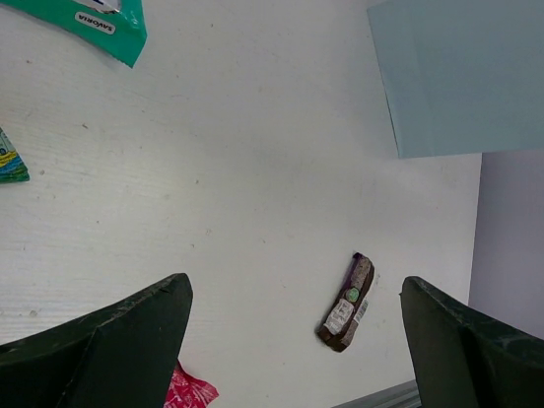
Which do the jaws come closer to, the light-blue paper bag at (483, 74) or the small pink packet?
The small pink packet
What left-right shift would put the TCP in line with the teal-green-red pouch at (110, 24)?
Left by 5.0 inches
What's the remaining forward stroke to the teal-green-red pouch at (110, 24)?
Around 7.4 inches
